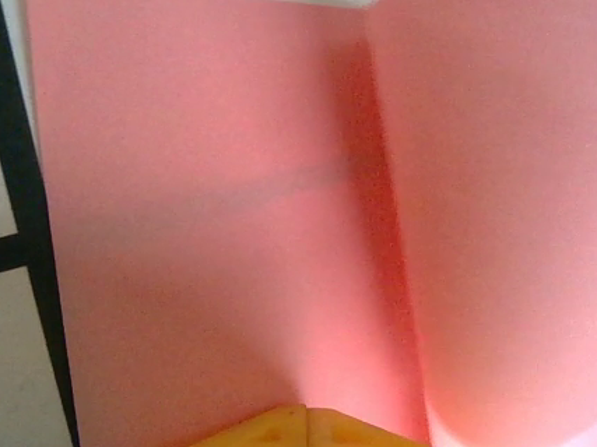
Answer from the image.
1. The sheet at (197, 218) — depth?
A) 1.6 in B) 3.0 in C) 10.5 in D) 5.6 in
B)
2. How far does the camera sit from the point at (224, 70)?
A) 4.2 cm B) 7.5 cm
B)
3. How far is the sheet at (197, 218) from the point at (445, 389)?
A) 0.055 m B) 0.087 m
A)
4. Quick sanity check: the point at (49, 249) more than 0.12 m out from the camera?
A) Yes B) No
B)
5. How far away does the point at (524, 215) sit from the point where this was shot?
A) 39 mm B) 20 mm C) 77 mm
C)
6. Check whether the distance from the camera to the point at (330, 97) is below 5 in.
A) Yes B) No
A)
